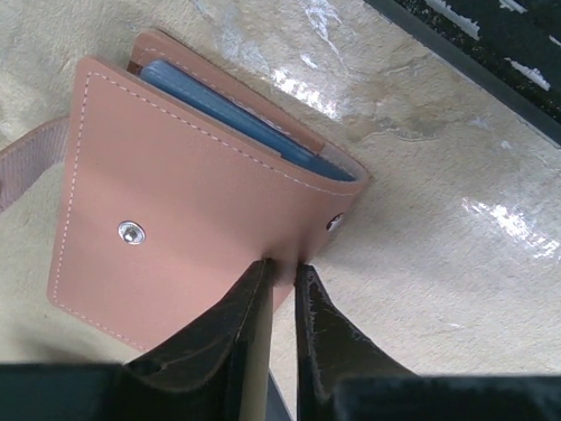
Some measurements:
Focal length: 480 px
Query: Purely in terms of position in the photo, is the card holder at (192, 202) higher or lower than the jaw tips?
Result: The card holder at (192, 202) is higher in the photo.
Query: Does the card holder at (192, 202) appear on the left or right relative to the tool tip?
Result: left
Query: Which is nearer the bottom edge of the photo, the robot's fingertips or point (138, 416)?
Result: Point (138, 416) is nearer the bottom of the photo than the robot's fingertips.
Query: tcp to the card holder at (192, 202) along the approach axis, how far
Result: Around 1.1 centimetres forward.
